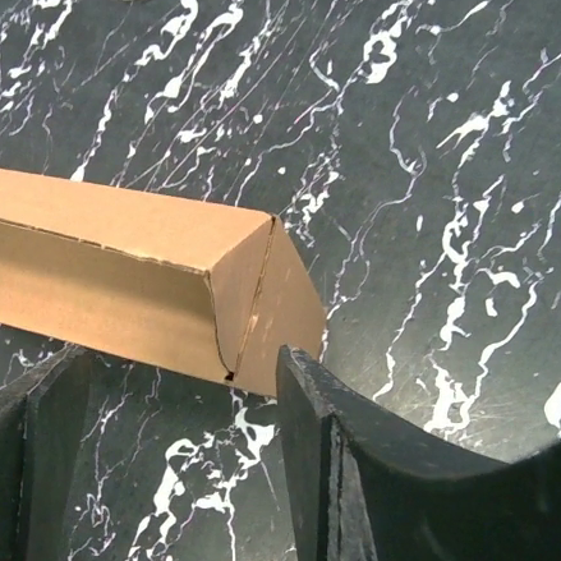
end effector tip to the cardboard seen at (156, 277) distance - 5.8 cm
